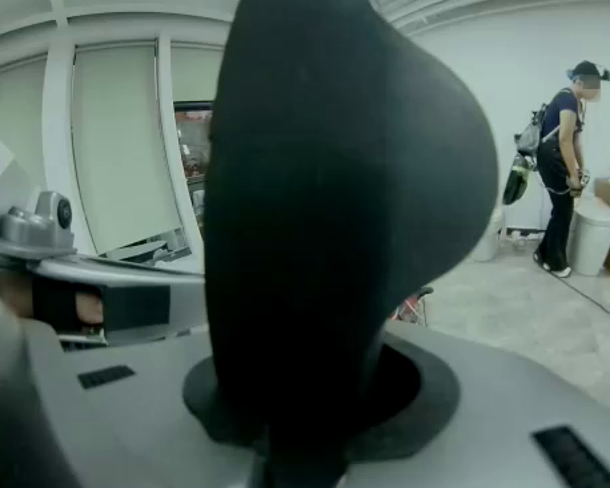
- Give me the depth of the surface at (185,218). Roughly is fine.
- roughly 5ft
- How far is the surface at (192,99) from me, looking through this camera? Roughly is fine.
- roughly 5ft
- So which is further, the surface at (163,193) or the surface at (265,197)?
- the surface at (163,193)
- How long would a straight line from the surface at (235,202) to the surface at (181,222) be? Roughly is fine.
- roughly 6ft
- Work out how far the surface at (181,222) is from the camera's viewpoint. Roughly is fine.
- roughly 5ft
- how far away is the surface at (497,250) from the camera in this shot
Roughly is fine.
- roughly 5ft
